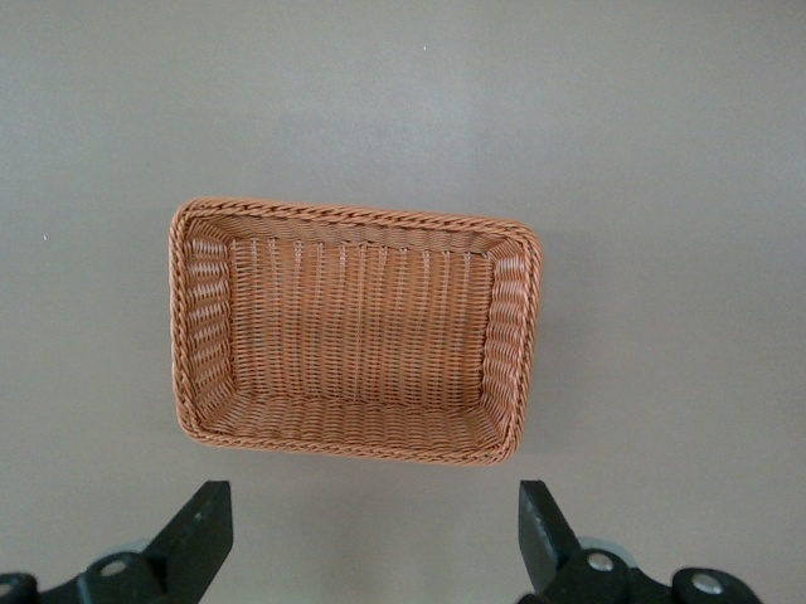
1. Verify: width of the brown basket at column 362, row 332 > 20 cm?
Yes
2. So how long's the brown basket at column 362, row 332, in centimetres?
33.8 cm
